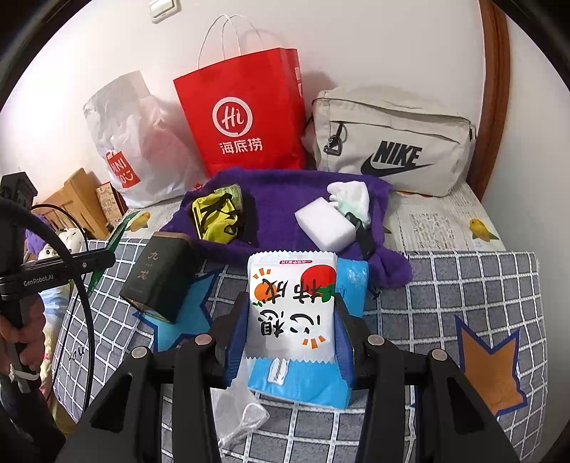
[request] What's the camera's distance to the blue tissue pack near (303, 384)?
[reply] 15.4 cm
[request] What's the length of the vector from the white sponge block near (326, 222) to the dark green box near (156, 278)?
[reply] 24.1 cm
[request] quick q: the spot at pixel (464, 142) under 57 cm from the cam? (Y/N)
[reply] Y
